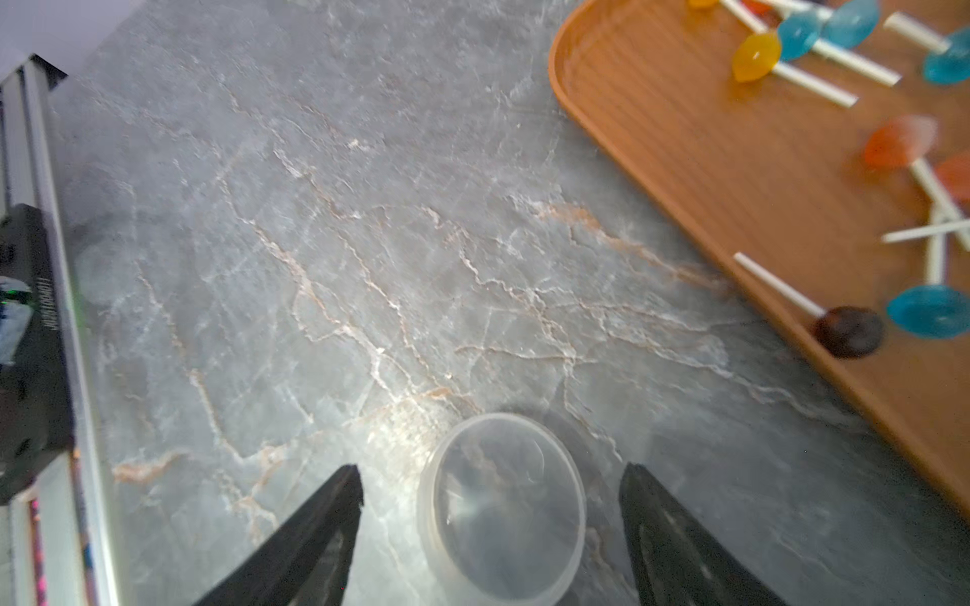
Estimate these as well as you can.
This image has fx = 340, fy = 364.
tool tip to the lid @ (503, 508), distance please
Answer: 29mm
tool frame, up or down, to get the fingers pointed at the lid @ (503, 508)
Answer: down
